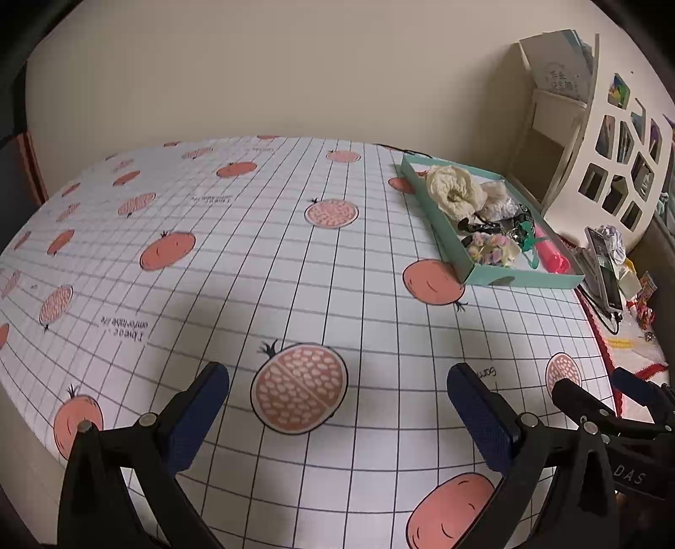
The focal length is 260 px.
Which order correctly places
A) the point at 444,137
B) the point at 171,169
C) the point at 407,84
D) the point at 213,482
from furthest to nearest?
the point at 444,137
the point at 407,84
the point at 171,169
the point at 213,482

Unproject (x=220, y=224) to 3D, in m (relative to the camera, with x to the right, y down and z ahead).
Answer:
(-0.137, -0.078, 0.279)

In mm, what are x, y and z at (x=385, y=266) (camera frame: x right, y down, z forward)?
(48, -24, 254)

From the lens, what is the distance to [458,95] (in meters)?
0.45

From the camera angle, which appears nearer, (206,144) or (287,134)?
(206,144)

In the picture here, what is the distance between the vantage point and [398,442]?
0.477ft

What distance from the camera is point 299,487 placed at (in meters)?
0.12

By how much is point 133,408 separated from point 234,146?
538 mm

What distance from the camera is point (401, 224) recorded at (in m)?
0.31

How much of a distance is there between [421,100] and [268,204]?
0.49 metres

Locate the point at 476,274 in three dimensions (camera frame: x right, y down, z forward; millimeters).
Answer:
(140, -16, 233)

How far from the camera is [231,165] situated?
401 millimetres

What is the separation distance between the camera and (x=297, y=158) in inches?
16.95

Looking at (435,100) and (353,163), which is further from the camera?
(435,100)

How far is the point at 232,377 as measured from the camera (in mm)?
166

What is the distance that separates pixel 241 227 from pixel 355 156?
0.30 metres

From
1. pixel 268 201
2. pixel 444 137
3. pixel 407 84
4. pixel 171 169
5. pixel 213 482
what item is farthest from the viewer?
pixel 444 137

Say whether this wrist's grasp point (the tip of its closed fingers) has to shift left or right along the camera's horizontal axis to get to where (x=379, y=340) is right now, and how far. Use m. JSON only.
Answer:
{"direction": "right", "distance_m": 0.034}

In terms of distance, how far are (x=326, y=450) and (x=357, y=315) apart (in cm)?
10.9

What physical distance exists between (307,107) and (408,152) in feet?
0.90

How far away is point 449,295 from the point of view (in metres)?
0.24

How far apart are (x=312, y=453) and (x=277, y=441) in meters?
0.02

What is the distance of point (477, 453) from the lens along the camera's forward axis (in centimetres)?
13.8

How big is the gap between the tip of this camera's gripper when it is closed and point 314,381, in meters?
0.05

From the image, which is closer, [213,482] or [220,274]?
[213,482]

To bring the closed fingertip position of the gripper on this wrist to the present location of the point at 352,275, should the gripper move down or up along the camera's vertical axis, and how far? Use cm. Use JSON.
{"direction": "up", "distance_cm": 4.9}

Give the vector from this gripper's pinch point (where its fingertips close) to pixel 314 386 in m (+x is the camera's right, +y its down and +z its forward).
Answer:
(-0.015, 0.031, 0.038)
